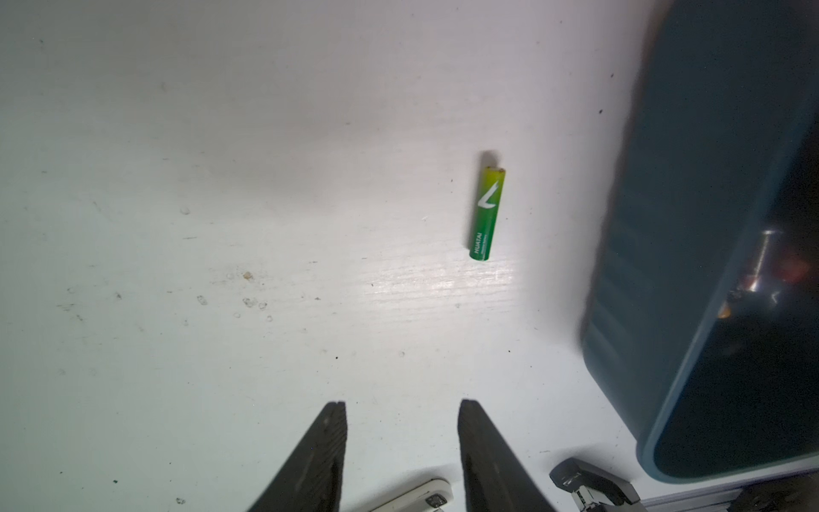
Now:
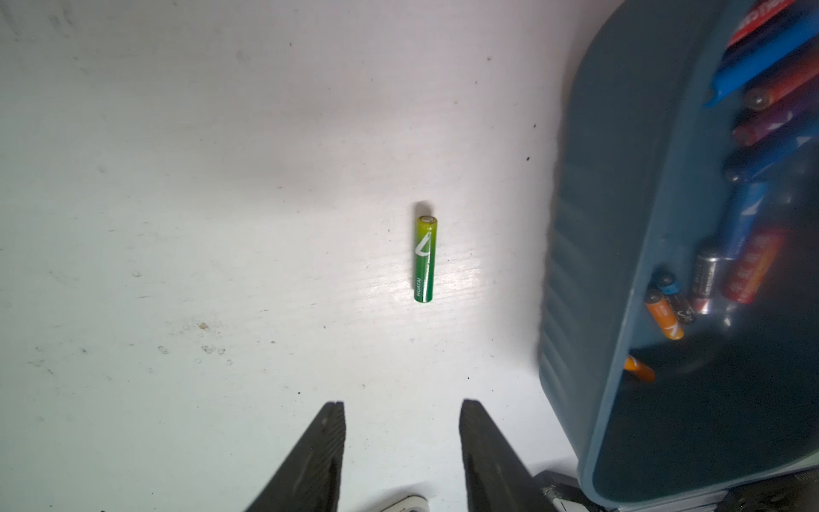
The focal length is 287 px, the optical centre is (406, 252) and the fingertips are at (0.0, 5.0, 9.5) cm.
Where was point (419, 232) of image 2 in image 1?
[485, 183]
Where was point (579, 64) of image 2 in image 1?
[664, 15]
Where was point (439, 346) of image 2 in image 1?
[484, 314]
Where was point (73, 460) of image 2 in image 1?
[90, 421]
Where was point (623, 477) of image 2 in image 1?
[676, 455]
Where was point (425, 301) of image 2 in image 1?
[482, 259]
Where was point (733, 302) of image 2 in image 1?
[780, 281]
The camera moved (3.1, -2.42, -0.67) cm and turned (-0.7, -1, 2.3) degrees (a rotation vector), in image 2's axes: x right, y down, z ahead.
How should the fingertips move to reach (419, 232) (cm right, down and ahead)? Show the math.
Match in image 1: (485, 183)
Lens distortion: small
Corrected for the turn = (485, 183) rotated by (0.7, 1, -2.3) degrees = (488, 176)
Disparity in x = 488 - 419 = 69 px
Pixels from centre = 488 - 406 = 82 px
Depth = (focal length * move right - pixels from centre * move ahead) / disparity = (287 * 3.1 - 82 * (-0.67)) / 69 = (889.7 - (-54.94)) / 69 = 944.64 / 69 = 13.7 cm
Right of the camera = (x - centre x) * depth / focal length = (419 - 406) * 13.7 / 287 = 0.6 cm
Down from the camera = (y - centre y) * depth / focal length = (232 - 252) * 13.7 / 287 = -1.0 cm
From the fingertips = (right, down, depth) - fingertips = (0.6, -1.0, 13.7) - (0.0, 5.0, 9.5) = (0.6, -6.0, 4.2) cm
Between the fingers? no
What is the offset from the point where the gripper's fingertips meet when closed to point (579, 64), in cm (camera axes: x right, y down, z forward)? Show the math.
Match in image 1: (664, 15)
Lens distortion: small
Corrected for the turn = (664, 15) rotated by (0.7, 1, -2.3) degrees = (666, -5)
Disparity in x = 666 - 579 = 87 px
Pixels from centre = 666 - 406 = 260 px
Depth = (focal length * move right - pixels from centre * move ahead) / disparity = (287 * 3.1 - 260 * (-0.67)) / 87 = (889.7 - (-174.2)) / 87 = 1063.9 / 87 = 12.2 cm
Right of the camera ≈ 7.4 cm
Down from the camera ≈ -7.5 cm
From the fingertips = (right, down, depth) - fingertips = (7.4, -7.5, 12.2) - (0.0, 5.0, 9.5) = (7.4, -12.5, 2.7) cm
Between the fingers? no
